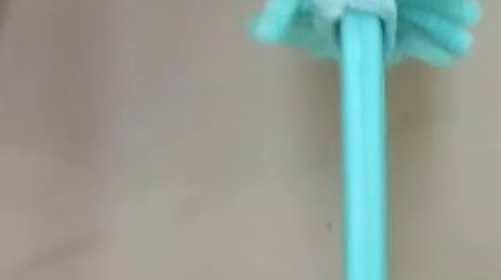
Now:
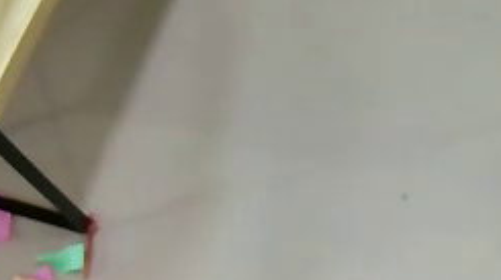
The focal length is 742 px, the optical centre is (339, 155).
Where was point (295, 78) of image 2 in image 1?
[179, 70]
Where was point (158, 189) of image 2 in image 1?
[30, 235]
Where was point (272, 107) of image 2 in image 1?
[154, 113]
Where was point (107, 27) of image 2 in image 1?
out of view
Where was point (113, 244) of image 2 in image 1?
out of view
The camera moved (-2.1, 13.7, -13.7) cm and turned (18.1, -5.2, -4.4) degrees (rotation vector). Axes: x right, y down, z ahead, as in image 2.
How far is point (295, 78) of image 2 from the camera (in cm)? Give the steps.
In image 1: (179, 70)
Lens distortion: small
With the camera's turn undone = (179, 70) rotated by (-18.1, 5.2, 4.4) degrees = (245, 297)
Disparity in y = 297 - 78 = 219 px
Pixels from centre = 297 - 155 = 142 px
Depth = (focal length · move down - pixels from centre · move ahead) / disparity = (742 · 13.7 - 142 · (-13.7)) / 219 = (10165.4 - (-1945.4)) / 219 = 12110.8 / 219 = 55.3 cm
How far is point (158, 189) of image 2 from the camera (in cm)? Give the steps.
In image 1: (30, 235)
Lens distortion: too large to triangulate
Estimated depth ≈ 52.5 cm
